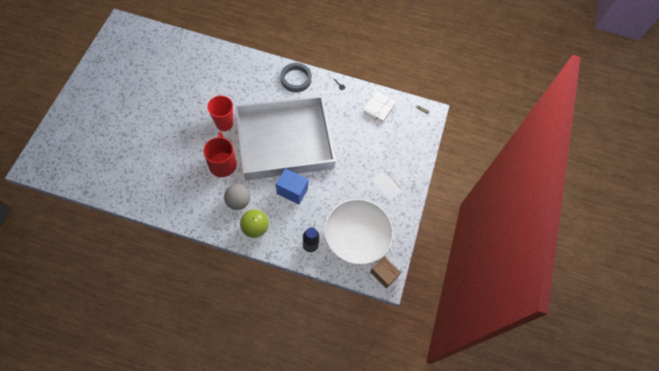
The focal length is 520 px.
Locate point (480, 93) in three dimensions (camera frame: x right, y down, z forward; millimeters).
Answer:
(741, -449, 2546)

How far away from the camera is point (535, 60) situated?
2651 millimetres

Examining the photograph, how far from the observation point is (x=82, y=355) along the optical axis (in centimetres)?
194.9

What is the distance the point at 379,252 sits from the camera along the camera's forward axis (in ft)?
4.710

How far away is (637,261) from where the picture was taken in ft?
7.315

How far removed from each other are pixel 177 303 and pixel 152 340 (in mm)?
161

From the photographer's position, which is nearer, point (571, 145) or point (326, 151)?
point (326, 151)

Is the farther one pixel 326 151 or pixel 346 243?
pixel 326 151

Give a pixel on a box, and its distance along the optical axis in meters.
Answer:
(379, 107), 1.630 meters

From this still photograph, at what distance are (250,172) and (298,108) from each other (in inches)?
11.28

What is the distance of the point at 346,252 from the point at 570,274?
4.048 feet

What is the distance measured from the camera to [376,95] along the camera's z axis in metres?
1.649

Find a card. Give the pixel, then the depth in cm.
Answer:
[387, 185], 155.1 cm

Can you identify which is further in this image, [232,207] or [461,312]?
[461,312]

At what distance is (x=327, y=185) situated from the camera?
154.0 cm

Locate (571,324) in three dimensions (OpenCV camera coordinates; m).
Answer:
(0.981, 0.564, 2.101)

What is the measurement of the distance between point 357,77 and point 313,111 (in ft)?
3.177

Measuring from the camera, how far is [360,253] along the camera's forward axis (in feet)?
4.768

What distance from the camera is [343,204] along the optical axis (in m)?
1.462
